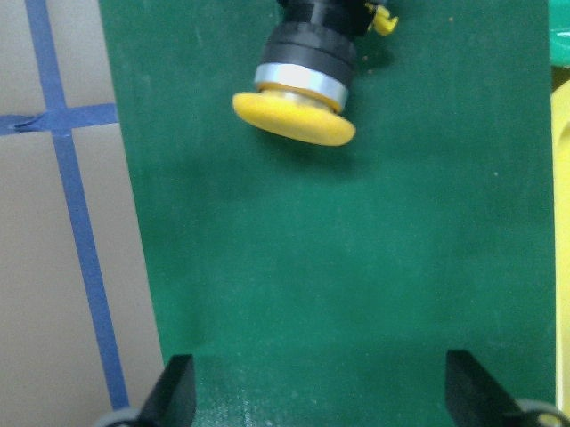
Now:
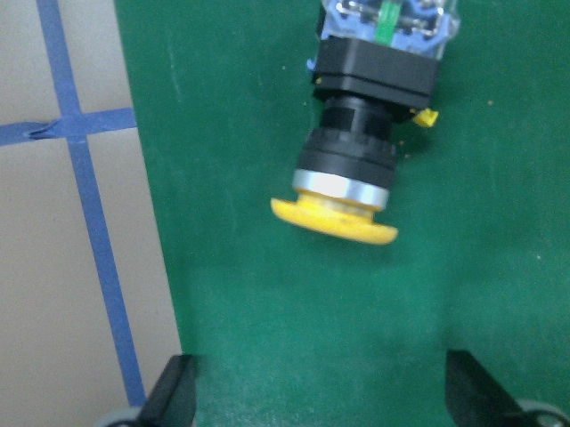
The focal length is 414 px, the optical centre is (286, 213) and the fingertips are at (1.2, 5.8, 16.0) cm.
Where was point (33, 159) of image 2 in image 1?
[17, 152]
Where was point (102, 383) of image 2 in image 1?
[88, 390]
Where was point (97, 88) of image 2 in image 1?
[83, 83]
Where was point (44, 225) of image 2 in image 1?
[27, 217]
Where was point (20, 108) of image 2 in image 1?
[6, 101]
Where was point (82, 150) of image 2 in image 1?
[67, 144]
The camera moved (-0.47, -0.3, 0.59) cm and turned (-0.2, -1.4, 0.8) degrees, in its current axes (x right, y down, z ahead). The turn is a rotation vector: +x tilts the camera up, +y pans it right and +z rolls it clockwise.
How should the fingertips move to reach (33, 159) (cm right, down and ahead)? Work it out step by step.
Same point in image 1: (17, 152)
Lens distortion: small
With the camera's turn undone = (17, 152) rotated by (0.2, 1.4, -0.8) degrees = (30, 155)
Shift in y = 155 - 159 = -4 px, too small to triangulate
Depth by eye ≈ 20.8 cm
Right of the camera = (x - centre x) * depth / focal length = (33 - 286) * 20.8 / 414 = -12.7 cm
Down from the camera = (y - centre y) * depth / focal length = (159 - 213) * 20.8 / 414 = -2.7 cm
Offset = (right, down, depth) - fingertips = (-12.7, -2.7, 20.8) - (1.2, 5.8, 16.0) = (-13.9, -8.5, 4.8) cm
Between the fingers? no
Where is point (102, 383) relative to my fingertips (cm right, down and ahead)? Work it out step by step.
Same point in image 1: (88, 390)
Lens distortion: small
With the camera's turn undone = (88, 390) rotated by (0.2, 1.4, -0.8) degrees = (103, 389)
Shift in y = 389 - 383 = 6 px, too small to triangulate
Depth by eye ≈ 22.6 cm
Right of the camera = (x - centre x) * depth / focal length = (102 - 286) * 22.6 / 414 = -10.0 cm
Down from the camera = (y - centre y) * depth / focal length = (383 - 213) * 22.6 / 414 = 9.3 cm
Offset = (right, down, depth) - fingertips = (-10.0, 9.3, 22.6) - (1.2, 5.8, 16.0) = (-11.2, 3.5, 6.6) cm
Between the fingers? no
